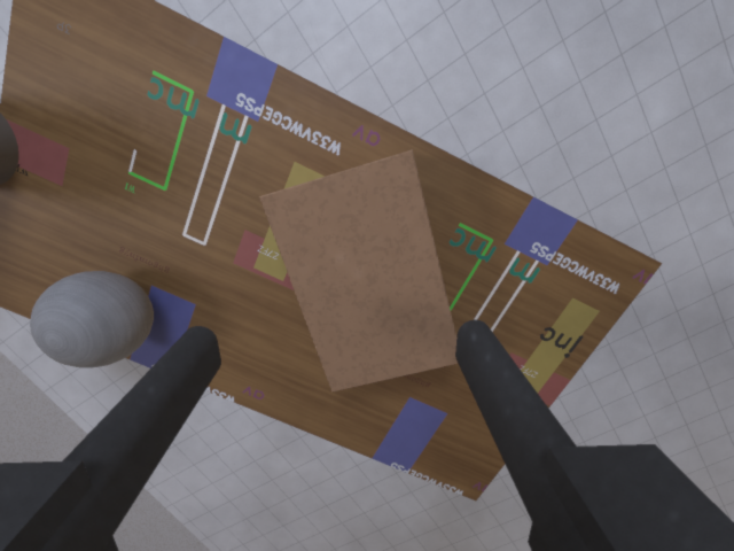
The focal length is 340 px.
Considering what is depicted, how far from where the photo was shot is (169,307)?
10.59 inches

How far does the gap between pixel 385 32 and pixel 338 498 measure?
38.3cm

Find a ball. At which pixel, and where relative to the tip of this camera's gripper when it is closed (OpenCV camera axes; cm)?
[92, 319], offset (-15.8, -0.2, 6.6)

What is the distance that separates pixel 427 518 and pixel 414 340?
226 millimetres

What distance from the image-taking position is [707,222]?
23.5 centimetres

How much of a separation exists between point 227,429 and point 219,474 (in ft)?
0.178

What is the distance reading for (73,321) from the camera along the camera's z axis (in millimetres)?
205

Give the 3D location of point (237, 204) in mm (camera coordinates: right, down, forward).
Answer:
(-93, -51, 243)

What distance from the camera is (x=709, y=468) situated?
0.975ft

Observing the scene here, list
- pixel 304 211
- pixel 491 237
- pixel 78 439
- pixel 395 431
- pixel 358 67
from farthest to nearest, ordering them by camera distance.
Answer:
pixel 78 439, pixel 395 431, pixel 491 237, pixel 358 67, pixel 304 211

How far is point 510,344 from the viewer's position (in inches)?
10.55

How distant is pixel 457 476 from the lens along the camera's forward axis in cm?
31.0

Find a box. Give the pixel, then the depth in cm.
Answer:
(366, 271), 20.1 cm

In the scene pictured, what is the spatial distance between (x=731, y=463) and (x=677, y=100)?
0.310m

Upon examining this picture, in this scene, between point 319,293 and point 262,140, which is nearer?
point 319,293

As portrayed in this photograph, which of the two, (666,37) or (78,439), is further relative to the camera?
(78,439)

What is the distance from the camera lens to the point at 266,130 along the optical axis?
0.745 ft

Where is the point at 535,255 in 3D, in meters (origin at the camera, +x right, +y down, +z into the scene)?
(0.122, -0.015, 0.246)

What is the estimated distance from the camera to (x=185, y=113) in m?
0.226
